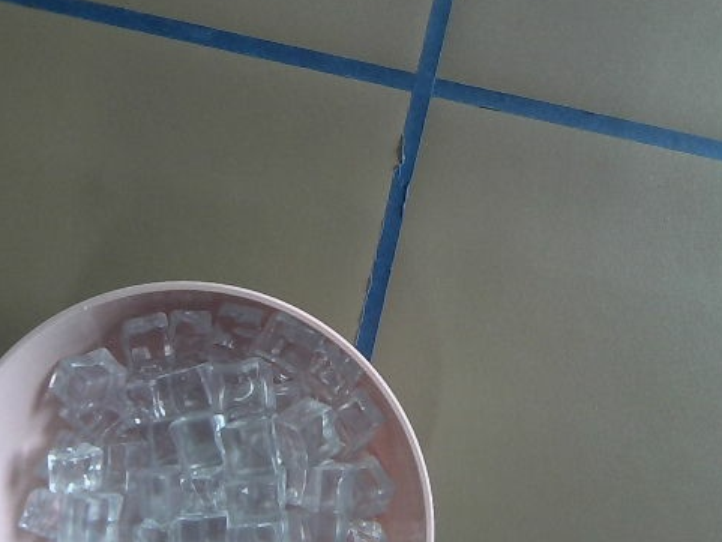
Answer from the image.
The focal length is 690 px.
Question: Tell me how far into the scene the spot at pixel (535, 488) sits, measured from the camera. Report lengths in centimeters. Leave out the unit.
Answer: 37.8

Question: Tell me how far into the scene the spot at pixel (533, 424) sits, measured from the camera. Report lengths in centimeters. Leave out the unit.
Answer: 37.6

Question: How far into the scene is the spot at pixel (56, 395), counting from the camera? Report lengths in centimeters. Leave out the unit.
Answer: 32.9

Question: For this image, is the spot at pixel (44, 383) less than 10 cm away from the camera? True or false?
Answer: false

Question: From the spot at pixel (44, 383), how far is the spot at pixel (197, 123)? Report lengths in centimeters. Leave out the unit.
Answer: 15.1

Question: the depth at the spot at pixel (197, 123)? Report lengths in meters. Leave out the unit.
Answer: 0.373

